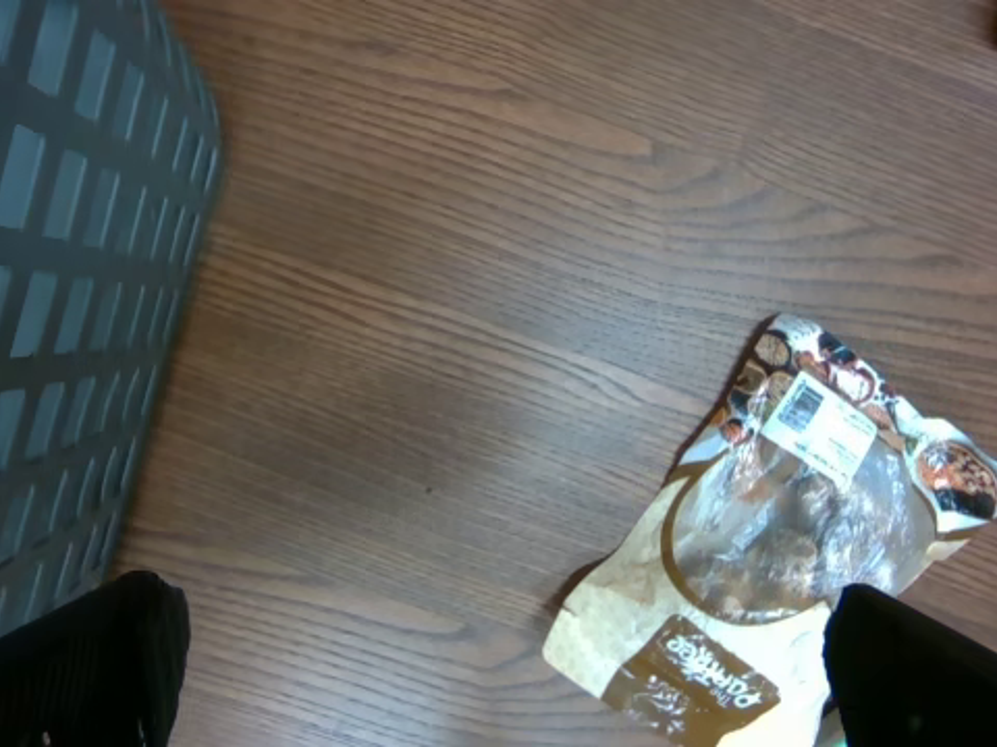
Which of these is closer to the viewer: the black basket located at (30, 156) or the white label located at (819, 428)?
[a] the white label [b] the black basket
[b]

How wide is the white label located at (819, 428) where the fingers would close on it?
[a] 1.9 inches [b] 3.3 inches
[a]

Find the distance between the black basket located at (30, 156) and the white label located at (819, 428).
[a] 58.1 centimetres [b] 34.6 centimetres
[b]

